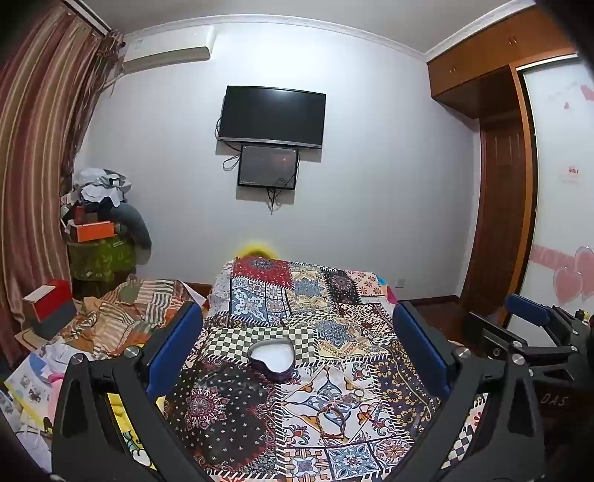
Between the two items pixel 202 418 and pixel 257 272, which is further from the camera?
pixel 257 272

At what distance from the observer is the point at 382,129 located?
5.233 feet

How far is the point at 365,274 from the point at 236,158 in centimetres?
114.9

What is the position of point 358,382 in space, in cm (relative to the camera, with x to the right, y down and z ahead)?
(12.2, 28.9, 38.1)

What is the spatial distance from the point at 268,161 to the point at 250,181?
17.8cm

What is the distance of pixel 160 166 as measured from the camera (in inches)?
55.85

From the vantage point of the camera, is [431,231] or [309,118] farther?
[431,231]

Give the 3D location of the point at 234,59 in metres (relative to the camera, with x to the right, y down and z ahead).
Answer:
(-0.498, -1.407, 1.327)

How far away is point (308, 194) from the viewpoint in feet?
5.323

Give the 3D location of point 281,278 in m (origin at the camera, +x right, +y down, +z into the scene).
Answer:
(-0.063, 0.160, 0.910)

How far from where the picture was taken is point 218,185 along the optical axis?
1521mm

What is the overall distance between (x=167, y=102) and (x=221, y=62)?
0.520m

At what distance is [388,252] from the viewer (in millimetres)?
1811

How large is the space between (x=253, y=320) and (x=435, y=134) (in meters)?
2.104

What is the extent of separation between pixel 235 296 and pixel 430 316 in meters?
1.923

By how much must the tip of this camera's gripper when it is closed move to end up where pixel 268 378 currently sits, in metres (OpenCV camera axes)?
(-0.057, 0.237, 0.252)

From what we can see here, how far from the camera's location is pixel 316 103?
143.8 cm

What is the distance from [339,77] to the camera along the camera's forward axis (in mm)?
1466

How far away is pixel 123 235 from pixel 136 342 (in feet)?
3.456

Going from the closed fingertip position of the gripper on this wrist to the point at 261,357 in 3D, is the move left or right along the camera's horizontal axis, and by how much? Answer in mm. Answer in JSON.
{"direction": "left", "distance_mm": 73}

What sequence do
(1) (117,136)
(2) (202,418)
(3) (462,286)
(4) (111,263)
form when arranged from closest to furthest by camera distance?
(2) (202,418), (4) (111,263), (1) (117,136), (3) (462,286)

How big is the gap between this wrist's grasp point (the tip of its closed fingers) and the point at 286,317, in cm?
65.1

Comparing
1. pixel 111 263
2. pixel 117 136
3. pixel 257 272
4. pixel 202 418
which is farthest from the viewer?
pixel 117 136

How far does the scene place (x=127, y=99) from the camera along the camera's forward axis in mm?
1245

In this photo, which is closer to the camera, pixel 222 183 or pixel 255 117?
pixel 255 117

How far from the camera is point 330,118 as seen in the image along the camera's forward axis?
1530mm

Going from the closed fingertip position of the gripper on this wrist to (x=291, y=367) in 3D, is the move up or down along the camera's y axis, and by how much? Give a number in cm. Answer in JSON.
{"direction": "down", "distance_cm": 21.3}
